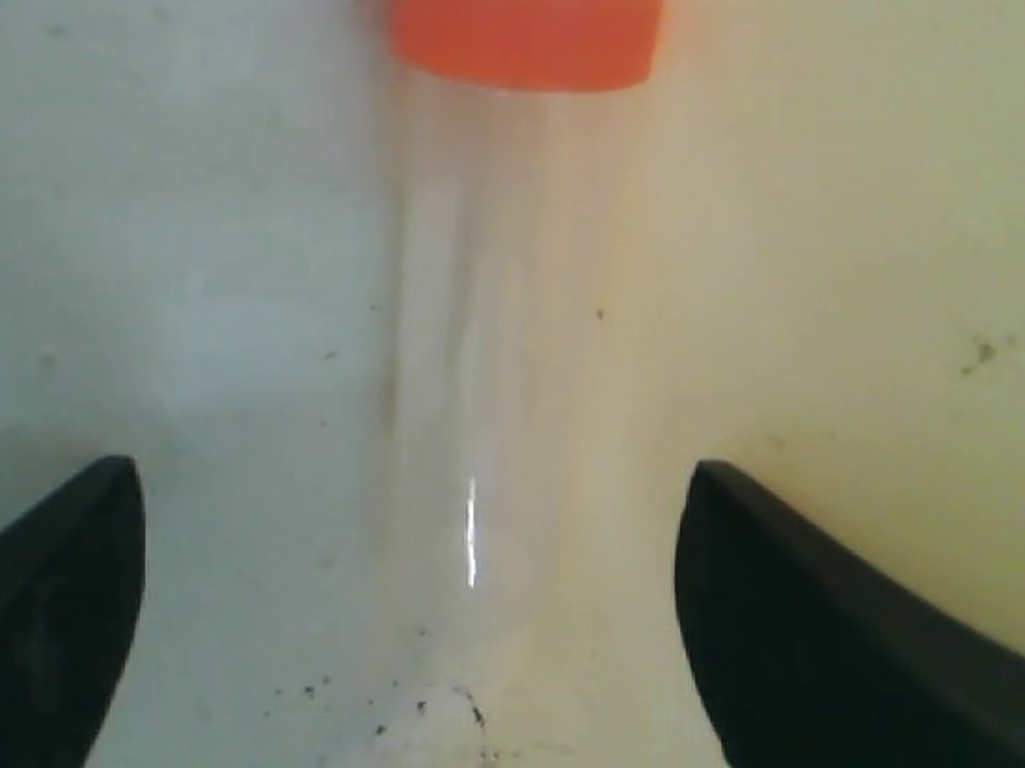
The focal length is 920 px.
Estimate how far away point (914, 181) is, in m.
0.10
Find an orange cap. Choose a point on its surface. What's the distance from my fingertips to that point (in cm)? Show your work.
Where the fingertips would meet: pixel (421, 527), depth: about 12.0 cm
Orange cap: pixel (526, 21), depth: about 11.0 cm
Ahead = object depth - fingertip depth = 11.0 - 12.0 = -1.0 cm
Right of the fingertips: about 1.3 cm
Down from the fingertips: about -6.3 cm
Distance = sqrt(ahead^2 + right^2 + down^2) = sqrt((-1.0)^2 + 1.3^2 + (-6.3)^2) = 6.5 cm
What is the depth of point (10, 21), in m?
0.11
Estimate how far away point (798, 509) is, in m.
0.12
